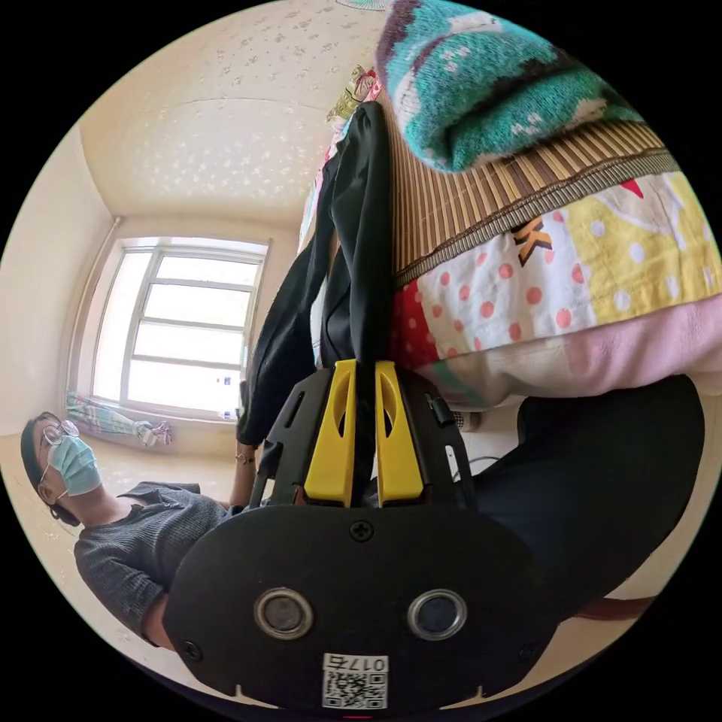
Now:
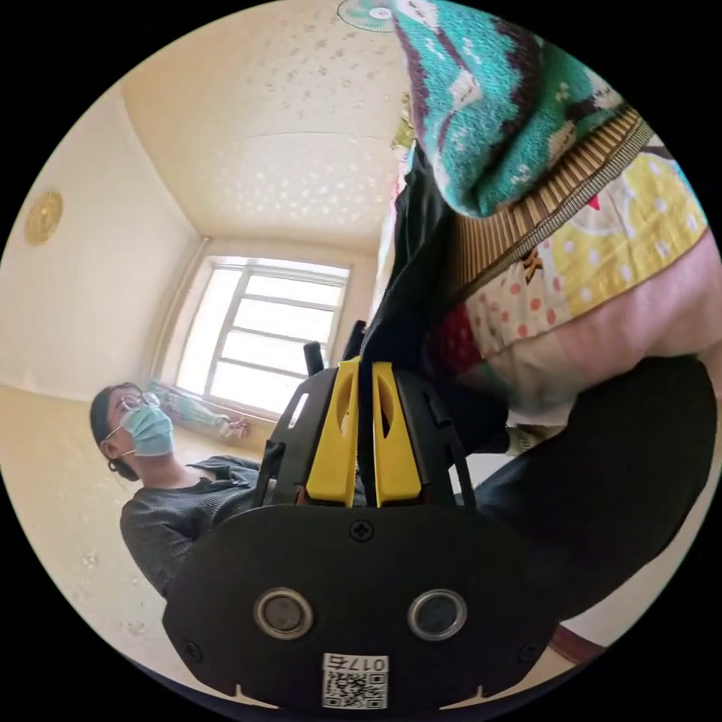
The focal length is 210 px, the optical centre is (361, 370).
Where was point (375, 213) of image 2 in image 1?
[300, 185]
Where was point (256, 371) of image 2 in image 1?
[172, 366]
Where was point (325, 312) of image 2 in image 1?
[241, 293]
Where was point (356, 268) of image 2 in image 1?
[274, 243]
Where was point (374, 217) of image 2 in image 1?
[298, 190]
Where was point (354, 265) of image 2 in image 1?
[273, 240]
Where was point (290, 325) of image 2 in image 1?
[205, 310]
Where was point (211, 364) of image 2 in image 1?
[124, 363]
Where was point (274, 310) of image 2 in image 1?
[186, 294]
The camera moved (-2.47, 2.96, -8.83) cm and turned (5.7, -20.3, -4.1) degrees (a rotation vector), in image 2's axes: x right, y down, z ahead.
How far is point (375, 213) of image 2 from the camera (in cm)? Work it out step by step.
Same point in image 1: (300, 185)
Lens distortion: too large to triangulate
Depth ≈ 182.0 cm
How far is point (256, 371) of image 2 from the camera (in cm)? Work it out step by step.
Same point in image 1: (172, 366)
Lens distortion: too large to triangulate
Depth ≈ 252.6 cm
